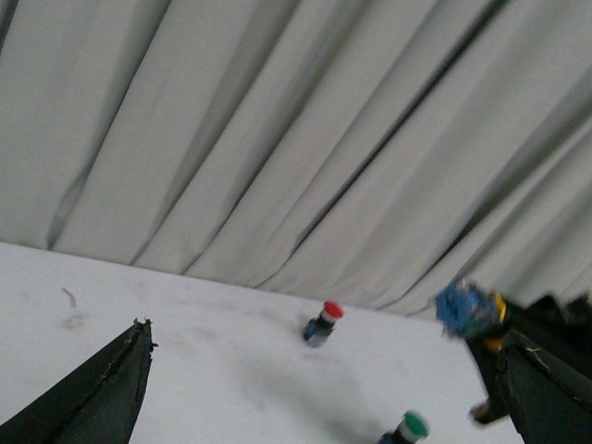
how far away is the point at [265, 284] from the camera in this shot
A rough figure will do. 750mm
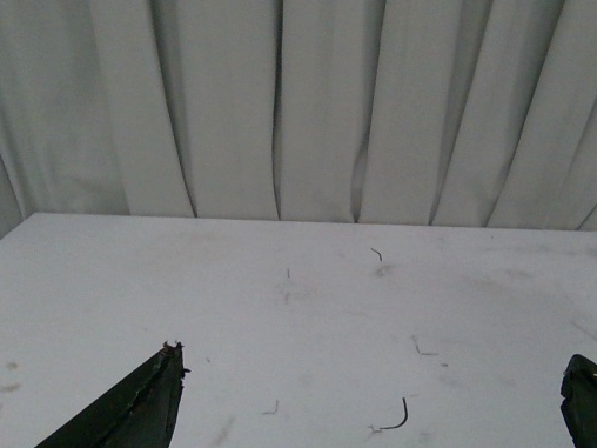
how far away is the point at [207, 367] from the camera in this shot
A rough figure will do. 442mm
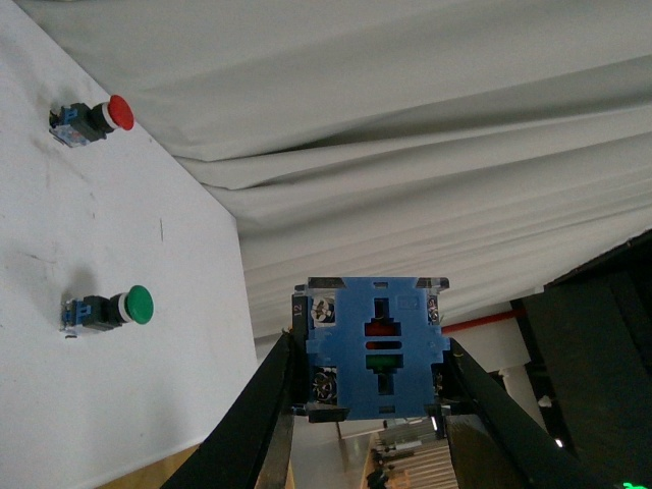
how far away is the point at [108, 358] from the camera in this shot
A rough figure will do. 425mm
